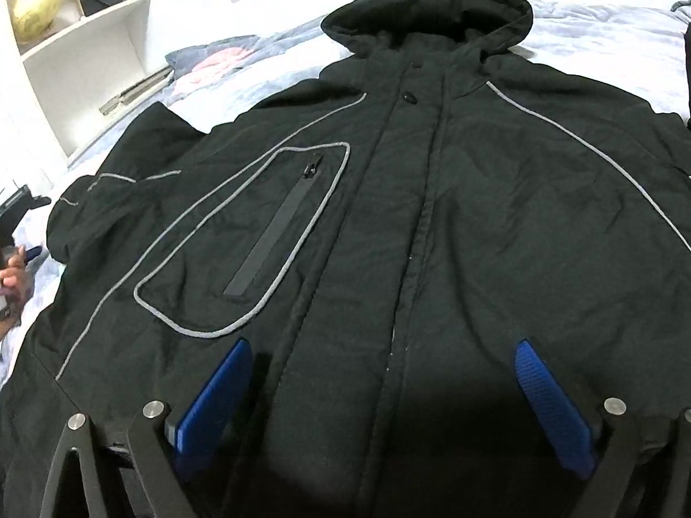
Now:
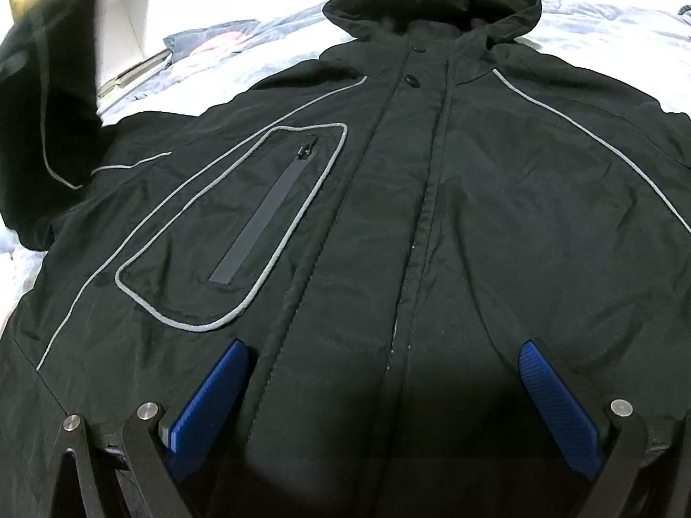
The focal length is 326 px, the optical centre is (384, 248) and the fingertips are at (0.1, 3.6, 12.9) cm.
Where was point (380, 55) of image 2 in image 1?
[378, 72]
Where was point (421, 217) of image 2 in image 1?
[418, 230]
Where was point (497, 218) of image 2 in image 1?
[490, 226]
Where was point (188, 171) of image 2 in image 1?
[199, 191]
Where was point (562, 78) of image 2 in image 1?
[554, 87]
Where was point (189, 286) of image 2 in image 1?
[204, 299]
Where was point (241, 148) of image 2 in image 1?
[250, 169]
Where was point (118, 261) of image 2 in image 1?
[136, 277]
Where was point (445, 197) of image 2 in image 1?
[440, 209]
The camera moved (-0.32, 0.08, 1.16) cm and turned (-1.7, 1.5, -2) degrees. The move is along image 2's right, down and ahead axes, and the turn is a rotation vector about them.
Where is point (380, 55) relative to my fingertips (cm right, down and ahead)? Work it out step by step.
Same point in image 1: (378, 72)
Lens distortion: too large to triangulate
Depth ≈ 27.3 cm
Right of the camera ≈ -0.3 cm
Down from the camera ≈ -18.5 cm
From the fingertips = (right, down, depth) − fingertips = (-0.3, -18.5, 27.3) − (0.1, 3.6, 12.9) = (-0.4, -22.1, 14.4) cm
Would the fingertips close on that exact spot? no
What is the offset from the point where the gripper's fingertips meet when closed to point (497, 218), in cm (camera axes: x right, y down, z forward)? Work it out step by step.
Same point in image 1: (490, 226)
Lens distortion: small
Without the rotation = (490, 226) rotated by (1.7, -1.5, 2) degrees = (482, 220)
Disparity in x = 482 − 497 = -15 px
Pixels from centre = 482 − 384 = 98 px
Depth = (focal length × move right − pixels from centre × move ahead) ÷ disparity = (326 × (-0.32) − 98 × 1.16) ÷ (-15) = (-104.32 − 113.68) ÷ (-15) = -218 ÷ (-15) = 14.5 cm
Right of the camera ≈ 5.3 cm
Down from the camera ≈ -1.4 cm
From the fingertips = (right, down, depth) − fingertips = (5.3, -1.4, 14.5) − (0.1, 3.6, 12.9) = (5.2, -5.0, 1.6) cm
Would the fingertips close on that exact spot? no
